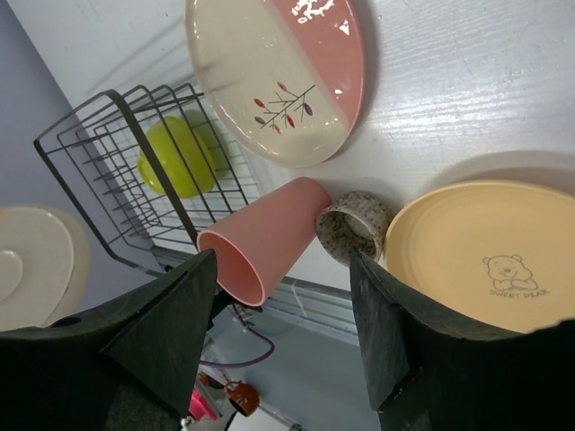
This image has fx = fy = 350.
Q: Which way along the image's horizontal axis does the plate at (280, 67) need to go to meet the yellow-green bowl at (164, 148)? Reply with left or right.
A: left
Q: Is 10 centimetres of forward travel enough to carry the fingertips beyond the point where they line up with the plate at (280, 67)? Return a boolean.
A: false
